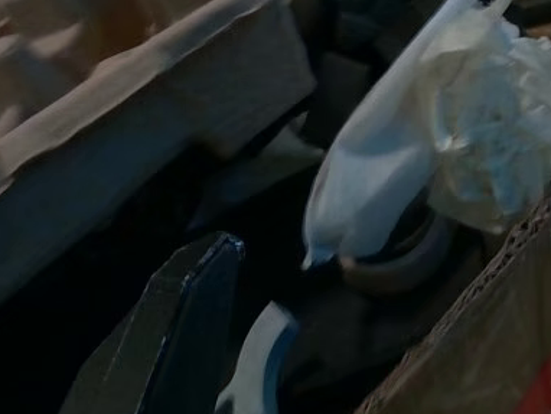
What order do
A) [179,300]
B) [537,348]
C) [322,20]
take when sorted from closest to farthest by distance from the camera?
[179,300] < [537,348] < [322,20]

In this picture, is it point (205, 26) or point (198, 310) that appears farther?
point (205, 26)

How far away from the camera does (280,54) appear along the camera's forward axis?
0.217 meters

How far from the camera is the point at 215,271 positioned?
96mm

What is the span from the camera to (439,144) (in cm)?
17.6

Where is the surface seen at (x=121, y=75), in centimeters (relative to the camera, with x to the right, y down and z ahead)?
(-4.8, -4.2, 19.0)

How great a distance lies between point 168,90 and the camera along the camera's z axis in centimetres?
20.3

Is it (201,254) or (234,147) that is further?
(234,147)

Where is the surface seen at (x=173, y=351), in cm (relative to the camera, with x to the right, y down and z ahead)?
(-1.3, 1.8, 7.8)

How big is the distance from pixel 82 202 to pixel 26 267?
0.027 metres

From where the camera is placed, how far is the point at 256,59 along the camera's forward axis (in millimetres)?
213

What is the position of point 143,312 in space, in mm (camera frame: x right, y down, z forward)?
(-18, 14, 84)

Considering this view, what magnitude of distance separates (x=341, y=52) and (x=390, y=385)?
0.158 meters

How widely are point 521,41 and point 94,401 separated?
159 millimetres

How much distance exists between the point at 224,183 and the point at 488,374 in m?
0.142

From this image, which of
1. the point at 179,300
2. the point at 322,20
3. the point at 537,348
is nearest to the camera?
the point at 179,300

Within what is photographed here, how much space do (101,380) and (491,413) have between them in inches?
5.01

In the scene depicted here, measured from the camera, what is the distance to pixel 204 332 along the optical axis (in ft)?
0.291

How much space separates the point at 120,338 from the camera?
0.081m

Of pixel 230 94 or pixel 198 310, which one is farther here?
pixel 230 94

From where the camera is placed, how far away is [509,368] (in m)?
0.165

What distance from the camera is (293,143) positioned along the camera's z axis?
0.898 feet
